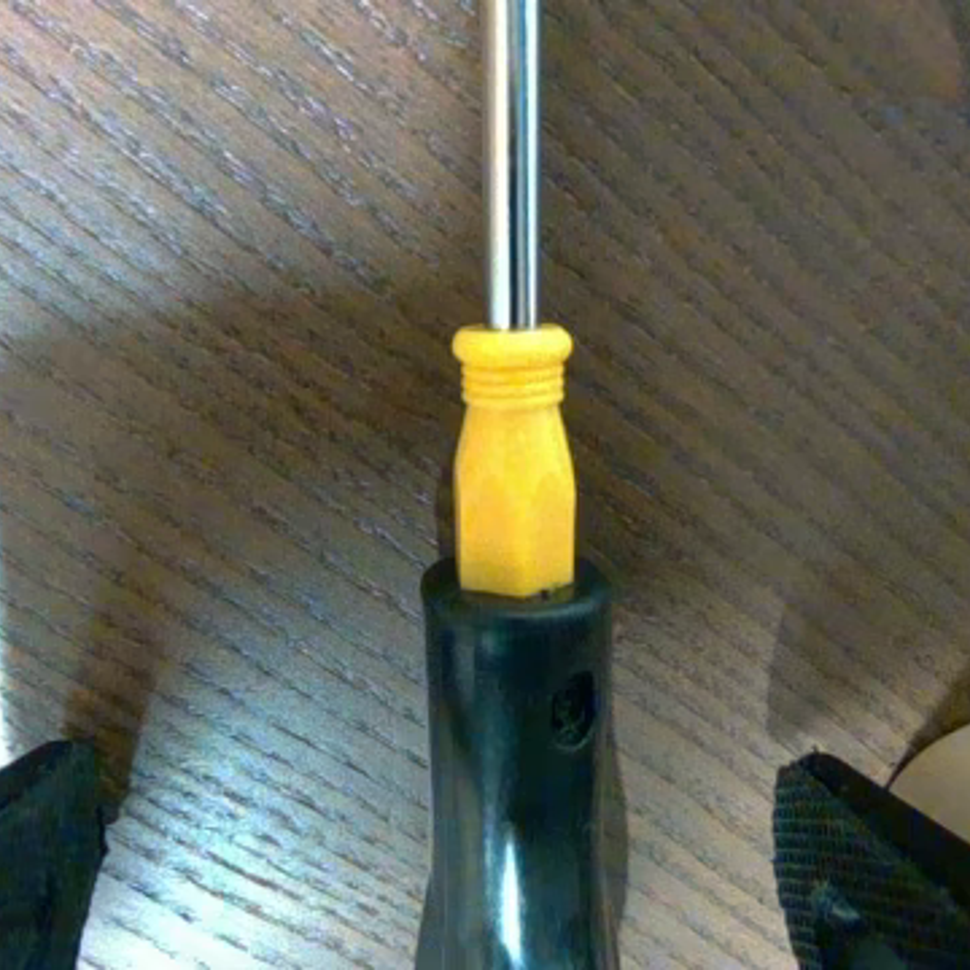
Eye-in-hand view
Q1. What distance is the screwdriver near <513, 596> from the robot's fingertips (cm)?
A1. 2.9

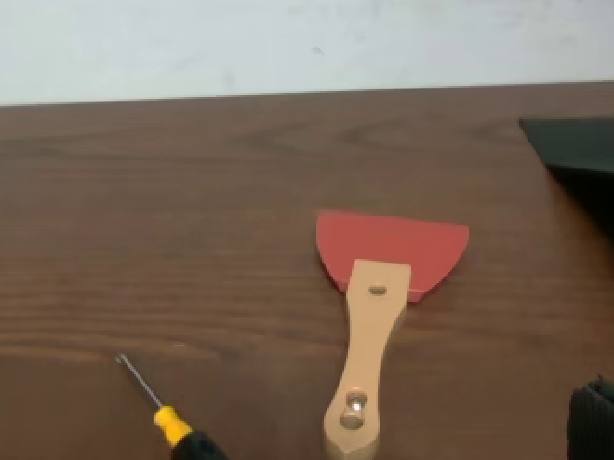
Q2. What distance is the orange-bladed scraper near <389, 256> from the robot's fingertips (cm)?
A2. 27.6

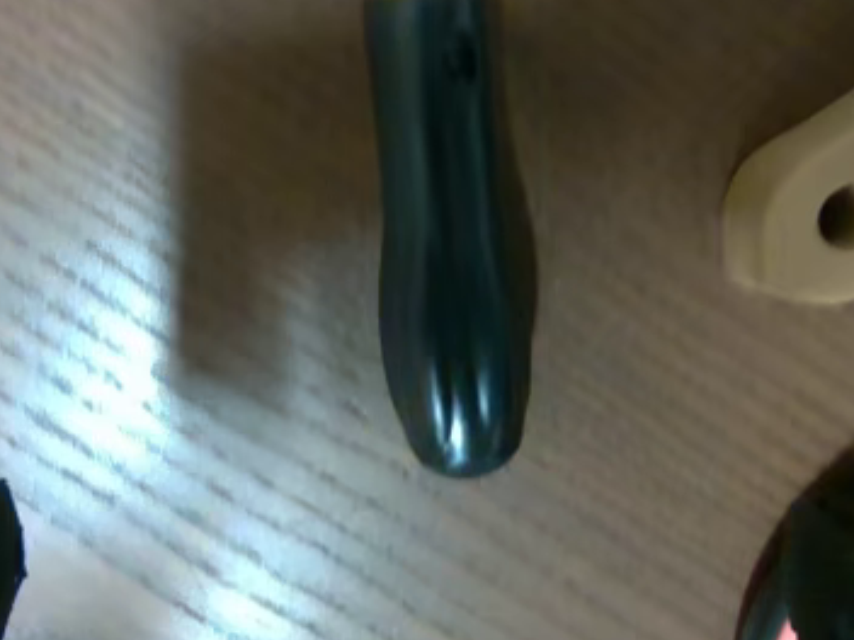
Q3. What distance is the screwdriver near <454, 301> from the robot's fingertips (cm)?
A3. 3.6

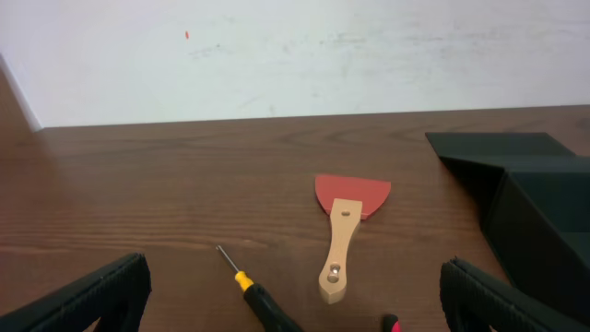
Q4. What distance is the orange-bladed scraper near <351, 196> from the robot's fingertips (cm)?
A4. 27.6

